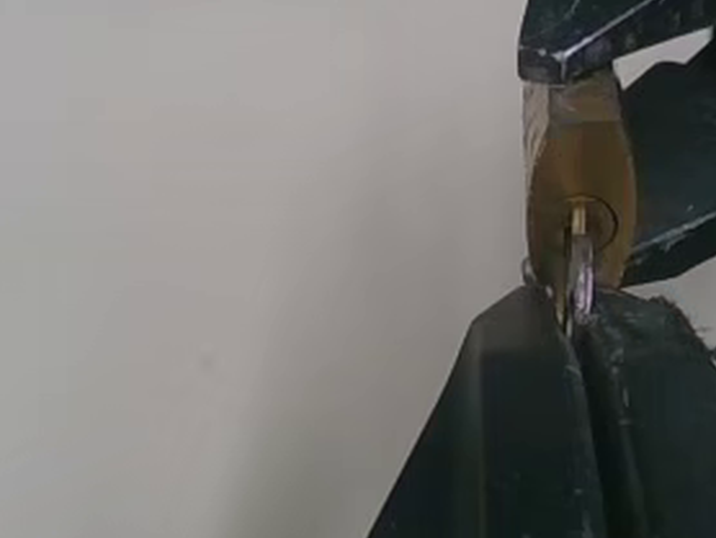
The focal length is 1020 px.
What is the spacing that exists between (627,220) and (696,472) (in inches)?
1.37

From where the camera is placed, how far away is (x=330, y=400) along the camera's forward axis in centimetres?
27.0

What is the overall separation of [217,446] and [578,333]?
18.6cm

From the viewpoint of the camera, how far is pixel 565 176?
95mm

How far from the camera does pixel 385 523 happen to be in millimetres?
70

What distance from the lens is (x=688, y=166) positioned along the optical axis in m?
0.140

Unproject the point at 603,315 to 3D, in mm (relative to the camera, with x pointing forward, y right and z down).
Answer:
(83, 21, 4)

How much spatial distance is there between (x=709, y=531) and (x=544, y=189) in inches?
1.67

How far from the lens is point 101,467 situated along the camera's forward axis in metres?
0.251

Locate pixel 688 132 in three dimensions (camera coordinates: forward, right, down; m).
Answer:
(0.146, 0.050, -0.020)

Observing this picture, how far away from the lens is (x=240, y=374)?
10.82 inches

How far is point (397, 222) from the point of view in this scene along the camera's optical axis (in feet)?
1.072

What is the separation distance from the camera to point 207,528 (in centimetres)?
24.0

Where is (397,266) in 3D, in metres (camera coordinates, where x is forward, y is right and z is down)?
(0.310, 0.013, -0.001)

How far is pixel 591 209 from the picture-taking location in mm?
95
